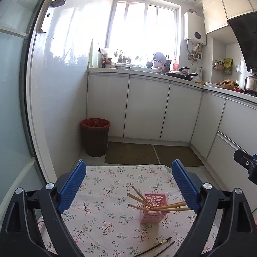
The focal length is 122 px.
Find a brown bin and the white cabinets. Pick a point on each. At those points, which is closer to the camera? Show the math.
Brown bin: pixel (95, 136), depth: about 99.5 cm
White cabinets: pixel (147, 108), depth: about 120.1 cm
Depths: 99.5 < 120.1
Closer: brown bin
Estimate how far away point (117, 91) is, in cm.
112.5
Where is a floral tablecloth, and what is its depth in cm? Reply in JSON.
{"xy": [100, 201], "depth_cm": 39.8}
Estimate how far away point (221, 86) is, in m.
1.103
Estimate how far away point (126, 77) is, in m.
1.074
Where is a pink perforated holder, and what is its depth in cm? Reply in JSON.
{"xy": [150, 217], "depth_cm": 29.9}
